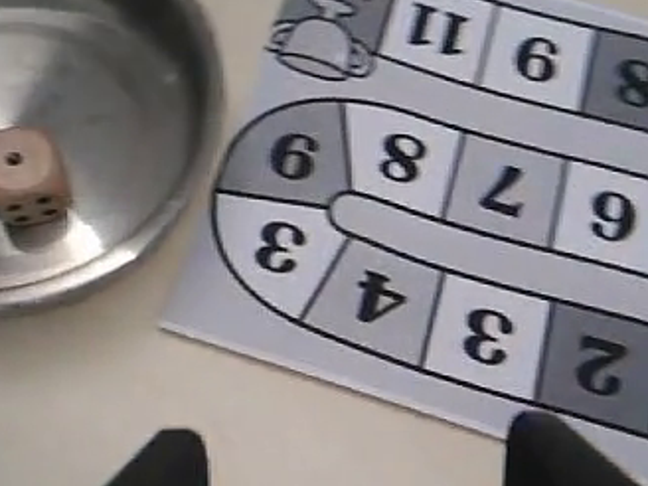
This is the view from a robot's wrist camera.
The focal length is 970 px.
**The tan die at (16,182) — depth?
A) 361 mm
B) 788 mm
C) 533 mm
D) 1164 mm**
A

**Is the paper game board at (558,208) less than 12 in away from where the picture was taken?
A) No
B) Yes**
A

